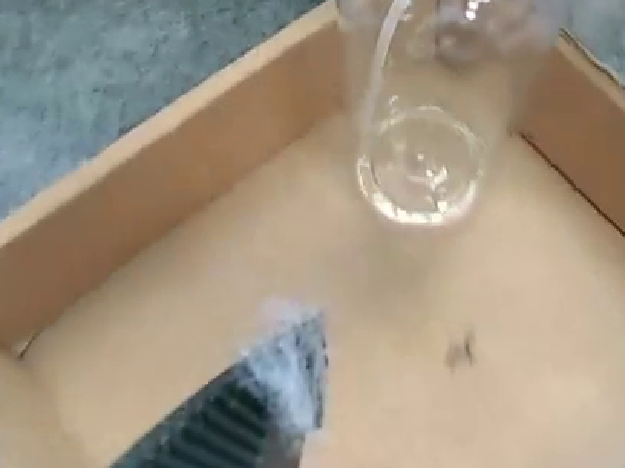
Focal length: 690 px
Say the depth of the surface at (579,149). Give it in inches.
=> around 6.9 inches
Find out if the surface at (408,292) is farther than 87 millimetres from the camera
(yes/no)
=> yes
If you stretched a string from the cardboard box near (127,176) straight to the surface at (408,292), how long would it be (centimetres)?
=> around 7.5 centimetres
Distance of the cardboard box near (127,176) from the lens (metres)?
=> around 0.160 metres
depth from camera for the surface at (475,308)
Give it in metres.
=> around 0.177 metres
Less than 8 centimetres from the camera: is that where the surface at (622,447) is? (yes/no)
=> no
